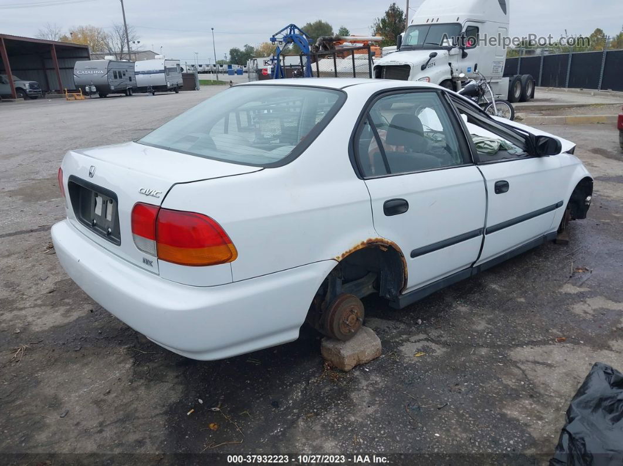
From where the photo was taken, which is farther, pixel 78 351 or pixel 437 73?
pixel 437 73

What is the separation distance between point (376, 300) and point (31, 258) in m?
3.24

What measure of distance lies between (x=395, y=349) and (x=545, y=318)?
1.14 meters

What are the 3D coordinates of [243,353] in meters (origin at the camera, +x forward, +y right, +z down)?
(2.29, -0.32, 0.57)

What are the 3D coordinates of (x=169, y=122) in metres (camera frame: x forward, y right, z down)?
(3.41, -1.00, -0.78)

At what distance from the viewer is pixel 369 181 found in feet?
8.63

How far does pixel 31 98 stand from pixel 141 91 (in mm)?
8381

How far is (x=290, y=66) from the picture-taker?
76.5 ft

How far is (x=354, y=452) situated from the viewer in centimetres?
217

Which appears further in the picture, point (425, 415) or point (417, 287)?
point (417, 287)

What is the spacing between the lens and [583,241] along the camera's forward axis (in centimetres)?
465

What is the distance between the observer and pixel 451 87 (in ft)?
46.2

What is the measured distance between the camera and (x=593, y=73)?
21469 millimetres

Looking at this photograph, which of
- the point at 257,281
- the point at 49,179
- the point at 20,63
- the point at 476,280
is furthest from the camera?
the point at 20,63

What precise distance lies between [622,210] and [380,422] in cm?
475

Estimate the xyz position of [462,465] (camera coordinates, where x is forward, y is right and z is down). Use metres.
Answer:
(2.08, 0.65, 1.00)

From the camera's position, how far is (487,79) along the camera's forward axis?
50.1 feet

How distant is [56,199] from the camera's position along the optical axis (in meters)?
6.51

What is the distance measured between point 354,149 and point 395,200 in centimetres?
37

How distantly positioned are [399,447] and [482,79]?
426 inches

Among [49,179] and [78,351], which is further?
[49,179]

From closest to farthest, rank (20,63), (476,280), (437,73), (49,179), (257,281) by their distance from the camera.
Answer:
(257,281) → (476,280) → (49,179) → (437,73) → (20,63)

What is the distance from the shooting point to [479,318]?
3307 mm
